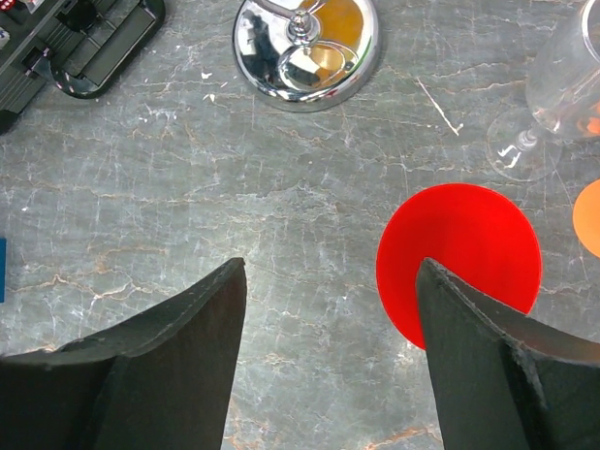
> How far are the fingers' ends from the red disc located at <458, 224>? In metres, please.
0.097m.
